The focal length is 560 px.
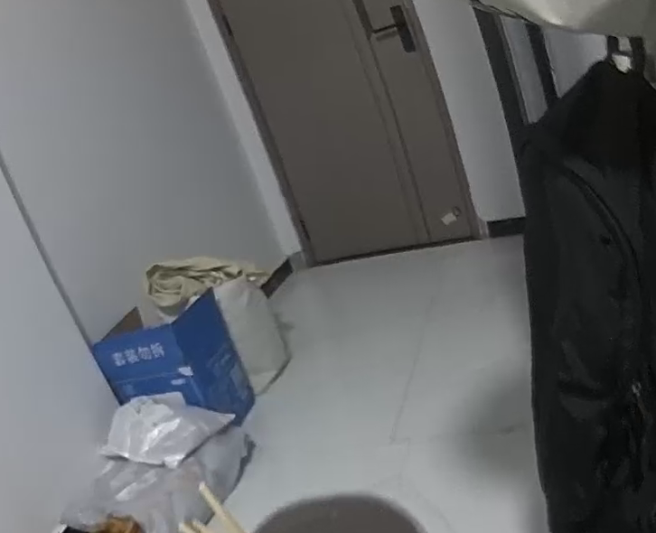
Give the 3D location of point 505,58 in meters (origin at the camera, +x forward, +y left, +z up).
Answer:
(0.850, -0.288, 0.360)

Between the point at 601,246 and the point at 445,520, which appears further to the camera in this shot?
the point at 445,520

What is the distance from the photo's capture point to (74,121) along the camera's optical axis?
157.6 cm

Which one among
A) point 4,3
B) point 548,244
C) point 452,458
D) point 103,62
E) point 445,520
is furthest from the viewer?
point 103,62

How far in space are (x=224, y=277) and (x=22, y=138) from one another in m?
0.723

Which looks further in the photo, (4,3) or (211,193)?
(211,193)

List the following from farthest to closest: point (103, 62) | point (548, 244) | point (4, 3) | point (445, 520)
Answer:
point (103, 62)
point (4, 3)
point (445, 520)
point (548, 244)

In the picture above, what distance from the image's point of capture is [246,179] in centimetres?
258.5

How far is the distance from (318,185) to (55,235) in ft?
4.840

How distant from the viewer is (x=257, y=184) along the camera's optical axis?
2.676m

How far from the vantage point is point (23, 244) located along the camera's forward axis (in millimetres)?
1292

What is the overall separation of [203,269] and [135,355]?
36.4cm

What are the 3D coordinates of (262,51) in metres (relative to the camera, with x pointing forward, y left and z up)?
(2.485, 0.279, 1.035)

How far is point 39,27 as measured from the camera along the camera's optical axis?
1490 mm

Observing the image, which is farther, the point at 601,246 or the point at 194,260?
the point at 194,260

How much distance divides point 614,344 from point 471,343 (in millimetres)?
1276

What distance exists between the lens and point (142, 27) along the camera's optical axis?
202.9 centimetres

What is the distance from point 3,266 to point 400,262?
1697mm

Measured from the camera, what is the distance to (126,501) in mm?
1104

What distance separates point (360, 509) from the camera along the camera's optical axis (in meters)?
0.245

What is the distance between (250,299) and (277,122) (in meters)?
1.242

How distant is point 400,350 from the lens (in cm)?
169.6

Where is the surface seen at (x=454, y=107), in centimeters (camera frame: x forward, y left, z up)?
(235.5, -54.6, 72.5)
